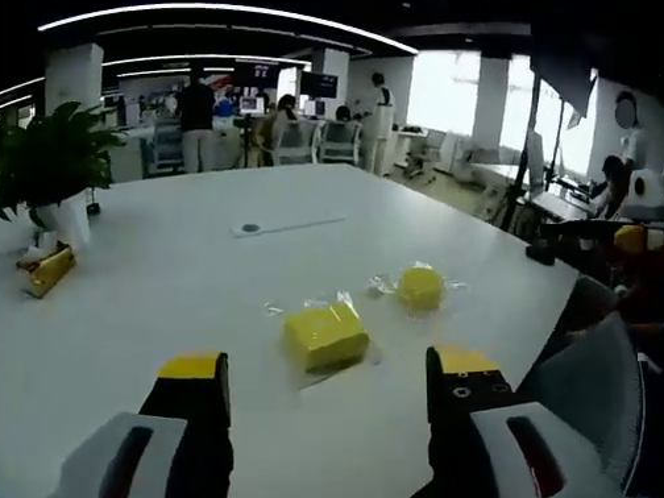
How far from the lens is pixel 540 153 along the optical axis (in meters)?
0.88

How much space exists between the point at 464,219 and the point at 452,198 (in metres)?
3.46

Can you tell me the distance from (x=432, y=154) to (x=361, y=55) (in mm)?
3648

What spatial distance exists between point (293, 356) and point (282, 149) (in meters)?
2.66

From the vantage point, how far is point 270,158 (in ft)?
9.12

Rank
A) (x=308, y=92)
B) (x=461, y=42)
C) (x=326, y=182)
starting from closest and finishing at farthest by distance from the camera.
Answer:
(x=326, y=182), (x=308, y=92), (x=461, y=42)

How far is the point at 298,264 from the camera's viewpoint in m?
0.53

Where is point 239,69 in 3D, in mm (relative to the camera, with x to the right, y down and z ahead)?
(-1163, -2217, 2808)

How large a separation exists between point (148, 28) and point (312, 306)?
5960 mm

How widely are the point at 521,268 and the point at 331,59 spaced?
690.7cm

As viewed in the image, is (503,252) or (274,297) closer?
(274,297)

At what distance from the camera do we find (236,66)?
2772mm

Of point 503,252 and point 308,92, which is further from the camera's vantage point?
point 308,92

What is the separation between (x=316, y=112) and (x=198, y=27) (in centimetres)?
321.7

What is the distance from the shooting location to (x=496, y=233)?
0.77 m

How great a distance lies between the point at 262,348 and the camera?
344mm

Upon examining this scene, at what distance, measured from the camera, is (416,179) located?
459.9cm

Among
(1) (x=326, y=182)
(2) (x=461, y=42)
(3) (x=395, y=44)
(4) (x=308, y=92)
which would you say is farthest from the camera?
(3) (x=395, y=44)

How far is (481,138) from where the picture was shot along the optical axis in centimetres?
441.1

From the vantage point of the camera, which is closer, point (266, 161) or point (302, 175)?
point (302, 175)

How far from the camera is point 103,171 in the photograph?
45.9cm

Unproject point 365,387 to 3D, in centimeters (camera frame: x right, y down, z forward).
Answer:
(4.1, 16.9, 30.6)

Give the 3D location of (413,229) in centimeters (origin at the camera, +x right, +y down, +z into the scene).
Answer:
(21.9, -4.9, 73.1)
